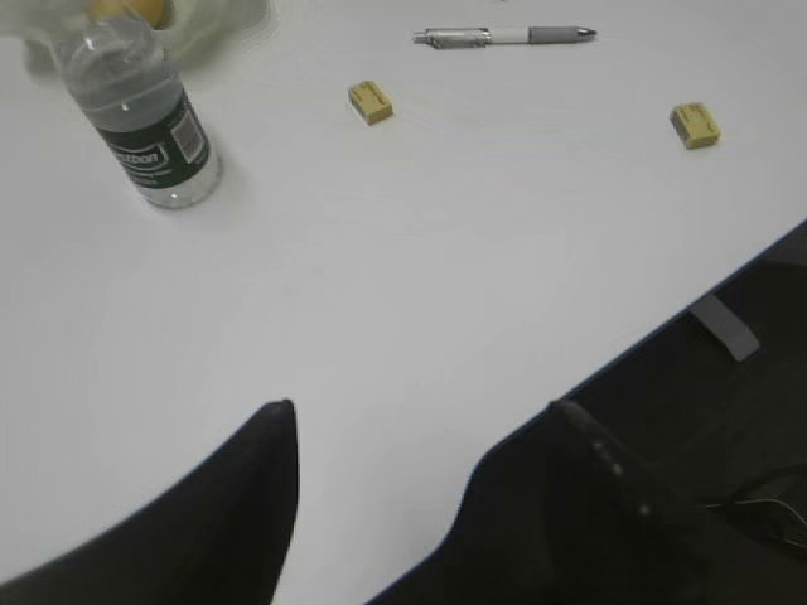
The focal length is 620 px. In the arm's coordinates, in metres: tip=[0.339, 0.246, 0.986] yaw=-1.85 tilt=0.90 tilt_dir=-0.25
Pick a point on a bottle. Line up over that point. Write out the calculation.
Bottle: pixel (119, 72)
Where the gripper would land: (425, 574)
Gap right in the image: about -0.163 m
Gap up in the image: about 0.236 m
Image right, in the arm's axes = (cos(yaw), sin(yaw)) = (cos(-1.85), sin(-1.85)) = (-0.276, -0.961)
Image up, in the arm's axes = (-sin(yaw), cos(yaw)) = (0.961, -0.276)
Move = gap right * image right + gap up * image up = -0.163 * (-0.276, -0.961) + 0.236 * (0.961, -0.276) = (0.272, 0.092) m
Target = tip + move = (0.339, 0.246) + (0.272, 0.092) = (0.611, 0.338) m
Length of the move = sqrt(0.272^2 + 0.092^2) = 0.287 m
Already lined up (within 0.02 m)? 0.287 >= 0.02, so no
